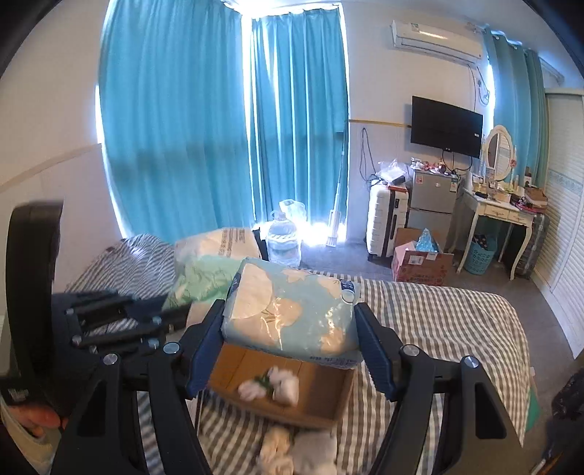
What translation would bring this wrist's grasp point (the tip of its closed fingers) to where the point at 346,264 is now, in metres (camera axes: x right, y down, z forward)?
(0.473, 0.127, 1.760)

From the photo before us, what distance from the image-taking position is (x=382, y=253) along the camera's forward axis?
1.81 metres

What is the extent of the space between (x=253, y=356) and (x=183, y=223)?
1210 mm

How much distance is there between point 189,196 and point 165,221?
25.9 cm

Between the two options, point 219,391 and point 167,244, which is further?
point 167,244

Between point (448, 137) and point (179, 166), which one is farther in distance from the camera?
point (448, 137)

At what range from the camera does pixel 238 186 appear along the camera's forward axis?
1.94m

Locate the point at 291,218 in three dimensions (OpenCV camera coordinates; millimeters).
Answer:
(-1, -231, 1906)

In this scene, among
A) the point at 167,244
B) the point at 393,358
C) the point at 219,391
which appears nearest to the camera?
the point at 393,358

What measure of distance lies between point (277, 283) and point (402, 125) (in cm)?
205.4

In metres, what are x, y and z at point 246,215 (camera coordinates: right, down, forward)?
(-0.440, -0.296, 2.147)

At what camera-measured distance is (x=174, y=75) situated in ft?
3.12

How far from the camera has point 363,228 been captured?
7.072 feet

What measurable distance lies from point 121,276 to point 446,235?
6.990ft

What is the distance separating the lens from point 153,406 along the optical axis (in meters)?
0.04

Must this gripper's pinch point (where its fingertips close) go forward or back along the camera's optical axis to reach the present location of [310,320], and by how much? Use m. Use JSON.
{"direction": "back", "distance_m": 0.023}

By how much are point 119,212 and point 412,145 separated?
7.089ft

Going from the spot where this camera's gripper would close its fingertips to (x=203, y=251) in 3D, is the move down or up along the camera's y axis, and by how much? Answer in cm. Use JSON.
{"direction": "up", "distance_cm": 3.0}

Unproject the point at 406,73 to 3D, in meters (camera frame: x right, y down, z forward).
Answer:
(0.991, -1.485, 1.325)

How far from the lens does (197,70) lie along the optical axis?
1114 mm

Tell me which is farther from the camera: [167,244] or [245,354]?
[167,244]

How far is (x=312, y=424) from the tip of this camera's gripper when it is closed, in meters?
0.24

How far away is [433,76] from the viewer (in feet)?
4.08

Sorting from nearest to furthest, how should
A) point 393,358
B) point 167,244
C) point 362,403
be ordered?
point 393,358 < point 362,403 < point 167,244

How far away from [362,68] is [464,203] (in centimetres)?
149.3

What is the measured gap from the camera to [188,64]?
1.01 meters

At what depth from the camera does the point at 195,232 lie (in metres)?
1.49
